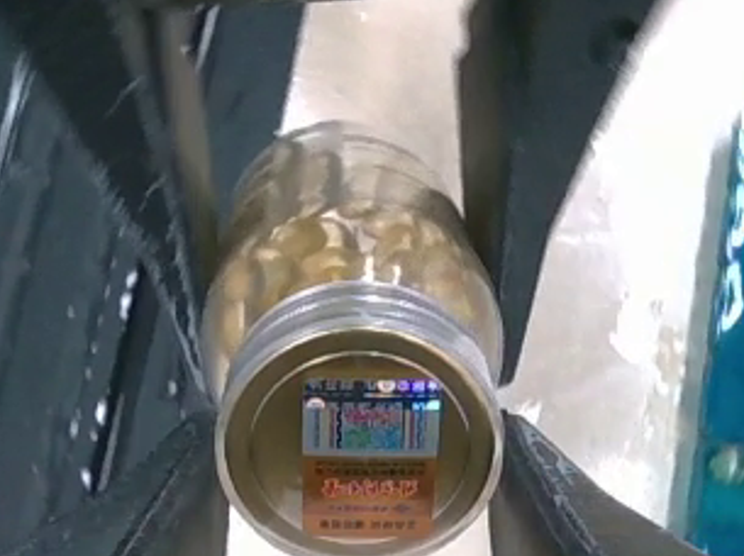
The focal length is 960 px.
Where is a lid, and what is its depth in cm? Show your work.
Pixel: (359, 425)
Edges: (218, 425), (501, 425)
Span in the image = 501 - 218 = 283 px
Real span ≈ 3.8 cm
Depth = focal length × real span / span in the image = 960 × 3.8 / 283 = 12.9 cm
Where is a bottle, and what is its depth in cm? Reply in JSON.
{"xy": [354, 327], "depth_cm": 12.7}
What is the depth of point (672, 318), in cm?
33.6
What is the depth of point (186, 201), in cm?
15.6
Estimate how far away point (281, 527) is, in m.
0.134
